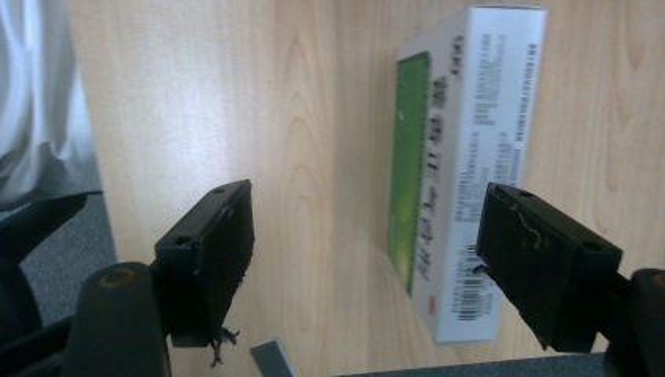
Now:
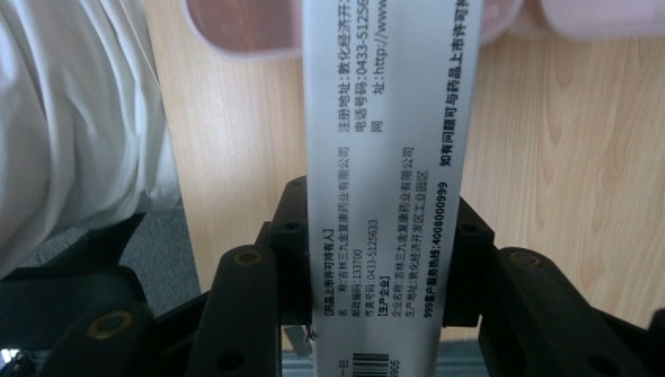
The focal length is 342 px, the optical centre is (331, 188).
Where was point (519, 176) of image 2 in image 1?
[585, 115]
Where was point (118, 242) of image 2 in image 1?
[27, 240]
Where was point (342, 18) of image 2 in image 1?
moved
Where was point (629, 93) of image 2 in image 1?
out of view
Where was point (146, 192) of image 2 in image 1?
[52, 150]
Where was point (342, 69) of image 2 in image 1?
moved
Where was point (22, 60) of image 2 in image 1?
out of view
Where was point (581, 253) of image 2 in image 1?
[664, 230]
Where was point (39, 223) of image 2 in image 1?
out of view
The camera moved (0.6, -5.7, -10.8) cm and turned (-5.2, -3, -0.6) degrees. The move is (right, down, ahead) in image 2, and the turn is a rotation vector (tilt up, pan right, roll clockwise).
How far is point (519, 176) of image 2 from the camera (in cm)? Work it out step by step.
Same point in image 1: (585, 115)
Lens distortion: small
With the camera's turn undone = (585, 115) rotated by (5.2, 3, 0.6) degrees = (622, 81)
Shift in x = 622 - 519 = 103 px
Pixels from centre = 622 - 331 = 291 px
Depth = (focal length * move right - pixels from centre * move ahead) / shift = (342 * 0.6 - 291 * (-10.8)) / 103 = (205.2 - (-3142.8)) / 103 = 3348 / 103 = 32.5 cm
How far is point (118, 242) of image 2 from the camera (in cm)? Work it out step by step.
Same point in image 1: (27, 240)
Lens distortion: small
With the camera's turn undone = (27, 240) rotated by (5.2, 3, 0.6) degrees = (60, 204)
Shift in x = 60 - 118 = -58 px
Pixels from centre = 60 - 331 = -271 px
Depth = (focal length * move right - pixels from centre * move ahead) / shift = (342 * 0.6 - (-271) * (-10.8)) / (-58) = (205.2 - 2926.8) / (-58) = -2721.6 / (-58) = 46.9 cm
